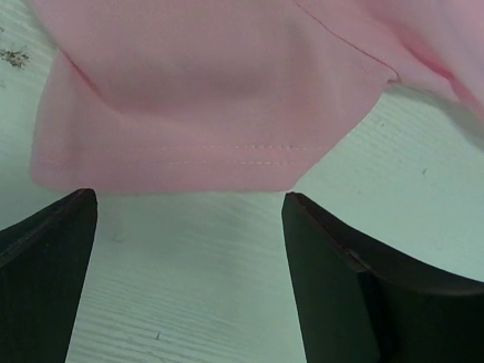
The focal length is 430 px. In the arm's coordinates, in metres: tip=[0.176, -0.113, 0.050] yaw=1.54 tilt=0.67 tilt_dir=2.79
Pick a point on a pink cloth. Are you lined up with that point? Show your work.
Pink cloth: pixel (229, 18)
Where the gripper would land if it went straight down: (170, 170)
Gap right in the picture: about 0.021 m
Gap up in the picture: about 0.063 m
Picture right, in the arm's axes = (cos(yaw), sin(yaw)) = (cos(1.54), sin(1.54)) = (0.031, 1.000)
Picture up, in the arm's axes = (-sin(yaw), cos(yaw)) = (-1.000, 0.031)
Move = gap right * picture right + gap up * picture up = 0.021 * (0.031, 1.000) + 0.063 * (-1.000, 0.031) = (-0.062, 0.023) m
Goal = tip + move = (0.176, -0.113) + (-0.062, 0.023) = (0.114, -0.090) m
Length of the move = sqrt((-0.062)^2 + 0.023^2) = 0.066 m
Lined up (within 0.02 m)? 0.066 >= 0.02, so no
